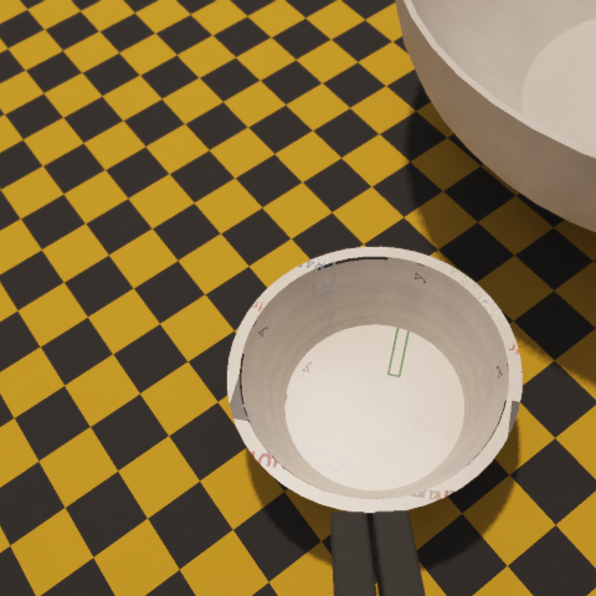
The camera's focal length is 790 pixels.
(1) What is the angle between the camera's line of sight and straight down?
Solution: 32°
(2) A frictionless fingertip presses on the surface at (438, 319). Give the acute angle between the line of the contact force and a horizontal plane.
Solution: 23°
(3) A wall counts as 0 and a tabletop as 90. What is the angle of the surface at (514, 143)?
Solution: 3°
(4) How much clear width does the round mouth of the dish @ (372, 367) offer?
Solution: 6.5 centimetres
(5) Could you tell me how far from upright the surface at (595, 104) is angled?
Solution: 90°
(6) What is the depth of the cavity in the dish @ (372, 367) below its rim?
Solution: 2.1 centimetres
